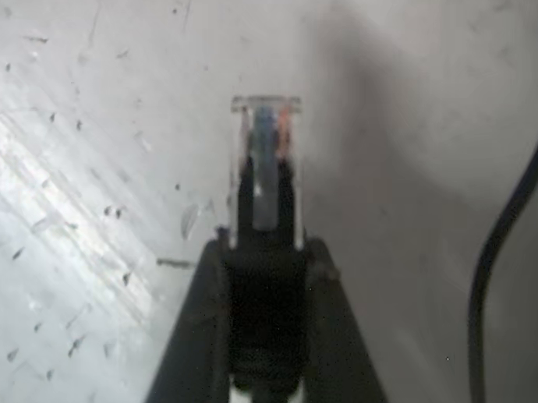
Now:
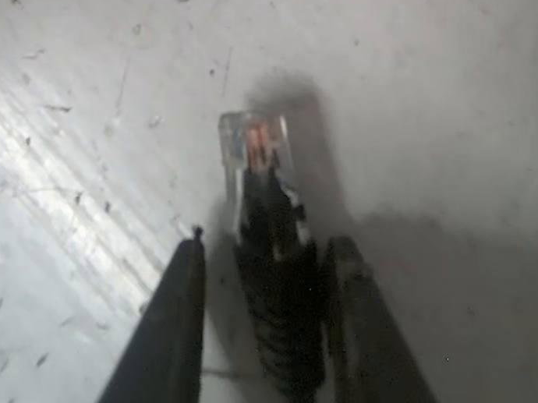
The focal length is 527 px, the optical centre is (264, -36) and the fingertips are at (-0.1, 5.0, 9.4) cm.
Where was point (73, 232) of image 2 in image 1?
[47, 147]
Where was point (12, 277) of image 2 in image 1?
out of view
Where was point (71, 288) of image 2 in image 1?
[44, 194]
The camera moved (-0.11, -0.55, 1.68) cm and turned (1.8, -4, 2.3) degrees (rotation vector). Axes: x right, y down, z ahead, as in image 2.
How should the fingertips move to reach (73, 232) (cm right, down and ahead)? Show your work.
Same point in image 1: (47, 147)
Lens distortion: small
Corrected for the turn = (47, 147) rotated by (-1.8, 4, -2.3) degrees = (94, 169)
Shift in y = 169 − 232 = -63 px
Pixels from centre = 169 − (-36) = 205 px
Depth = (focal length × move down − pixels from centre × move ahead) / shift = (527 × (-0.55) − 205 × 1.68) / (-63) = (-289.85 − 344.4) / (-63) = -634.25 / (-63) = 10.1 cm
Right of the camera ≈ -3.7 cm
Down from the camera ≈ 4.8 cm
From the fingertips = (right, down, depth) − fingertips = (-3.7, 4.8, 10.1) − (-0.1, 5.0, 9.4) = (-3.6, -0.2, 0.7) cm
Between the fingers? maybe
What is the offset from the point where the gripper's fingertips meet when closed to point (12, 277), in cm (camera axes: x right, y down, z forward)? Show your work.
Same point in image 1: out of view, so can't triangulate
Estimated depth ≈ 10.4 cm
Right of the camera ≈ -5.0 cm
Down from the camera ≈ 5.8 cm
From the fingertips = (right, down, depth) − fingertips = (-5.0, 5.8, 10.4) − (-0.1, 5.0, 9.4) = (-4.9, 0.8, 1.0) cm
Between the fingers? maybe
